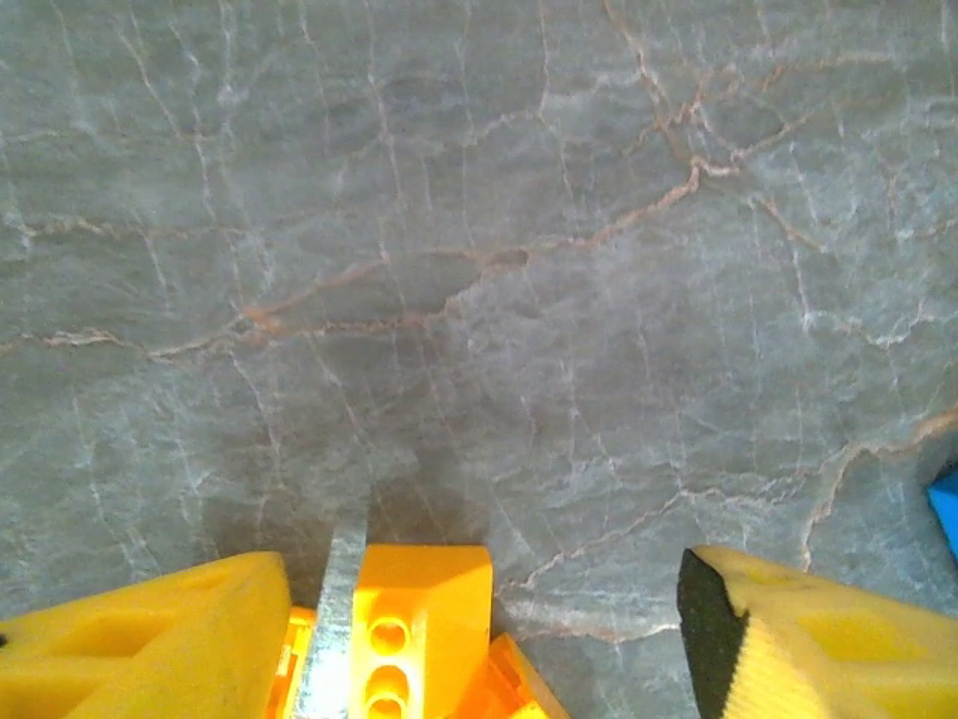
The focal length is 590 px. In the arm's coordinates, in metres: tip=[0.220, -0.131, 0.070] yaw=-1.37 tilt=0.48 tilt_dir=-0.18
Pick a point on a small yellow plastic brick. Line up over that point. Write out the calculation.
Small yellow plastic brick: at (424, 598)
Spot straight below the gripper: (437, 491)
Offset right in the picture ≈ -0.005 m
Offset up in the picture ≈ -0.016 m
Picture right, in the arm's axes = (cos(yaw), sin(yaw)) = (cos(-1.37), sin(-1.37)) = (0.199, -0.980)
Picture up, in the arm's axes = (-sin(yaw), cos(yaw)) = (0.980, 0.199)
Move = offset right · picture right + offset up · picture up = -0.005 · (0.199, -0.980) + (-0.016) · (0.980, 0.199) = (-0.017, 0.002) m
New position = tip + move = (0.220, -0.131) + (-0.017, 0.002) = (0.203, -0.129) m
Distance to move = √((-0.017)² + 0.002²) = 0.017 m
Already lined up (within 0.02 m)? 0.017 < 0.02, so yes
